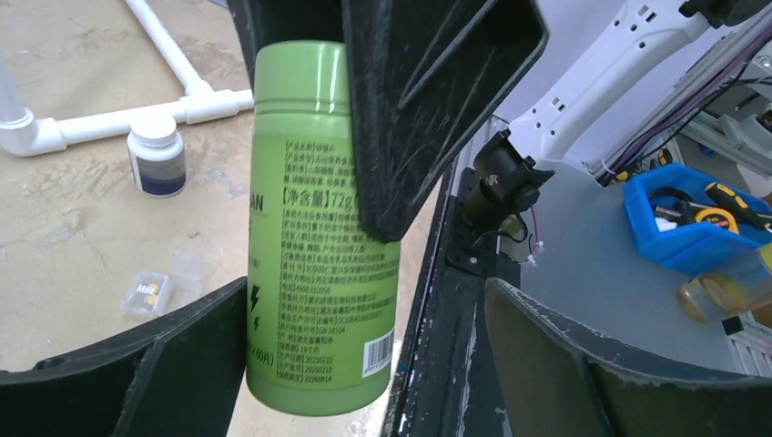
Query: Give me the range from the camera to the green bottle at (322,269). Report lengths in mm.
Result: 107 millimetres
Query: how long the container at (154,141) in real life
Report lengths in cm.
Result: 9.1 centimetres
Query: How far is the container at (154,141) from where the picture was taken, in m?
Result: 0.374 metres
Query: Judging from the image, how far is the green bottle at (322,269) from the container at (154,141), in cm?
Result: 35.1 centimetres
